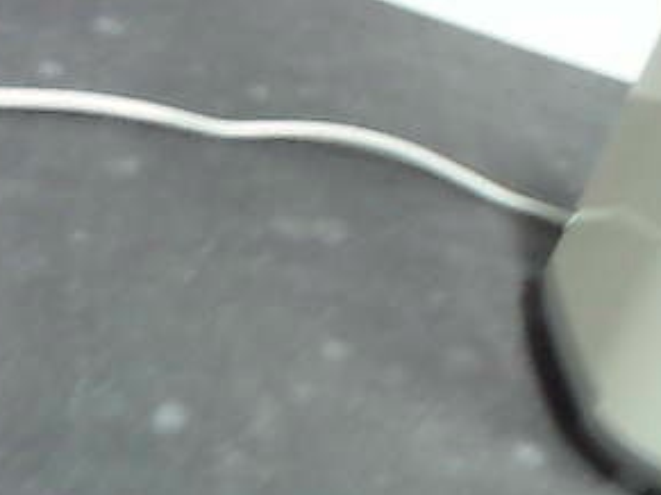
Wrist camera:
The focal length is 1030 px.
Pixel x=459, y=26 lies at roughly 768 millimeters from the camera.
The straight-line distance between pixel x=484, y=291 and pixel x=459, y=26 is 369 millimeters.
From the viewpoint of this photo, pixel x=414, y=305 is 420 millimeters away.
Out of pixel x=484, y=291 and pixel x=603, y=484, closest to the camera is pixel x=603, y=484.
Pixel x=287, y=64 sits 597 millimeters from the camera.
